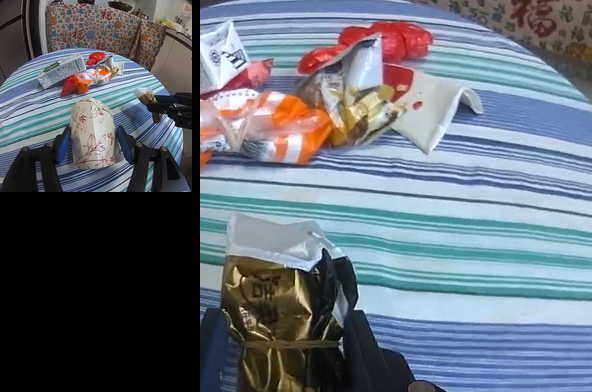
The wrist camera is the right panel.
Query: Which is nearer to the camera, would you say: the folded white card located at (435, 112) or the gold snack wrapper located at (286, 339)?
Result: The gold snack wrapper.
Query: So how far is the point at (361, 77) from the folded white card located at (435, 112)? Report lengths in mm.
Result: 58 mm.
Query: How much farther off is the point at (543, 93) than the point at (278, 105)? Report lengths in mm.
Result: 109 mm.
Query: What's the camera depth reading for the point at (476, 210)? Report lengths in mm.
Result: 221 mm.
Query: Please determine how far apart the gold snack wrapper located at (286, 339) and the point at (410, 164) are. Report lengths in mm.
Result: 159 mm.
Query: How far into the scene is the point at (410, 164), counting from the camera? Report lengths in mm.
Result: 239 mm.
